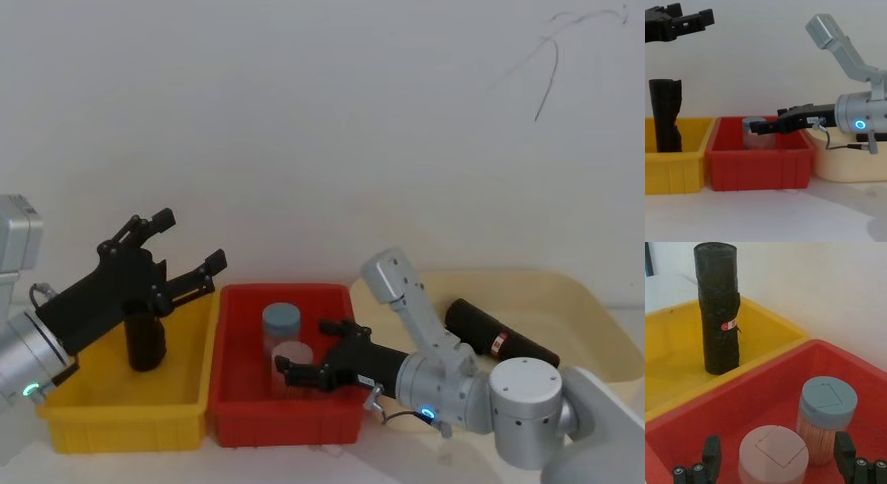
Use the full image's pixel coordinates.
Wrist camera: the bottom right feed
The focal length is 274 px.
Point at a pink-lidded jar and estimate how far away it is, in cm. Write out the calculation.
Position in the image: (778, 450)
Opposite edges: (738, 461), (807, 461)
Span in the image = 807 - 738 = 69 px
Actual span ~ 4.8 cm
Depth = focal length * actual span / span in the image = 274 * 4.8 / 69 = 19.1 cm
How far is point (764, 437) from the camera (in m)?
0.20
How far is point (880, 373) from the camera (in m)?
0.29
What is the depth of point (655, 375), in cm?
37.3
